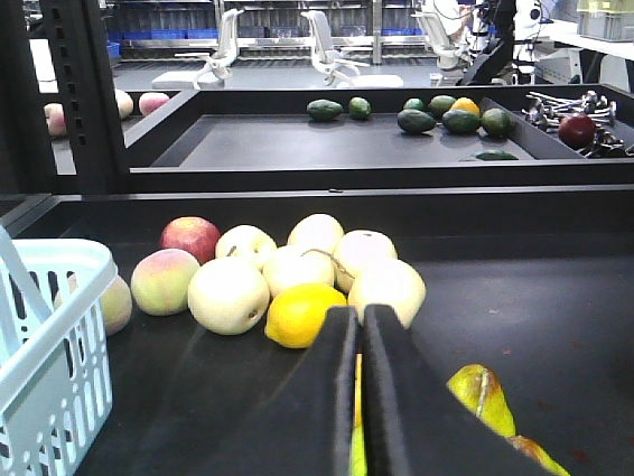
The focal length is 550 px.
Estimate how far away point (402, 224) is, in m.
0.838
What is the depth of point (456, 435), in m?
0.071
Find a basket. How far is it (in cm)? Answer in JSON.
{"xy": [56, 390], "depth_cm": 39.5}
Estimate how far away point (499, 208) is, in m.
0.831
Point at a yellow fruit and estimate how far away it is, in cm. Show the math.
Position in the image: (297, 311)
Endpoints: (276, 340), (324, 284)
Apparent span = √((324 - 276)² + (340 - 284)²) = 74 px
Actual span ≈ 7.6 cm
Depth = focal length · actual span / apparent span = 550 · 7.6 / 74 = 56.5 cm
